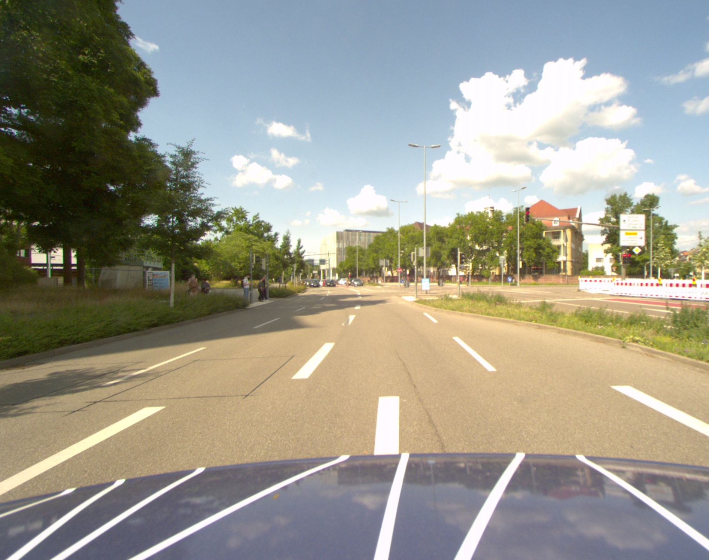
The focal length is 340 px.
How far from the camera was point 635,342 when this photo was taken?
612cm

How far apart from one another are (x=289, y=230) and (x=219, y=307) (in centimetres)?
1818

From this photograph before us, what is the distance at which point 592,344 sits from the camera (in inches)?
265

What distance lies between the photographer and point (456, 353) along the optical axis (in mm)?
6984

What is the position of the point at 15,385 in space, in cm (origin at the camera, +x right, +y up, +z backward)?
(-571, -183, -686)

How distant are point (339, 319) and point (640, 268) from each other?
274 feet

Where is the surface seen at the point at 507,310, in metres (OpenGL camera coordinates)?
(5.56, -1.09, -11.53)

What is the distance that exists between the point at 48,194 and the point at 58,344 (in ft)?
29.1

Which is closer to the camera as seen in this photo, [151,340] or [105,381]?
[105,381]

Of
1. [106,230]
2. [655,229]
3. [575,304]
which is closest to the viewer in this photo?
[575,304]

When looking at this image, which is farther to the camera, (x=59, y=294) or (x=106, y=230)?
(x=59, y=294)

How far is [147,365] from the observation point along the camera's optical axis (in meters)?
7.87

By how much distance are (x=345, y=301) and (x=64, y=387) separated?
18601 mm

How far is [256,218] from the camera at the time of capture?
235 feet

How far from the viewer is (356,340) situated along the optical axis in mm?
9257

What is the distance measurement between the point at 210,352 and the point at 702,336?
10.7 meters

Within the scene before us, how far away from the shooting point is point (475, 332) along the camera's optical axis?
30.4ft

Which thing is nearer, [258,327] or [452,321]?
[452,321]

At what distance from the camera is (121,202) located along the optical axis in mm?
16801

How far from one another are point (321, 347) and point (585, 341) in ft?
20.4

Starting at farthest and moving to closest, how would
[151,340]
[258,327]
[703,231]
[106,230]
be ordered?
[703,231]
[106,230]
[258,327]
[151,340]

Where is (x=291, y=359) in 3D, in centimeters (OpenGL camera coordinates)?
(-125, -168, -750)

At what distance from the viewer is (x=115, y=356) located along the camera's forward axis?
9.00 metres
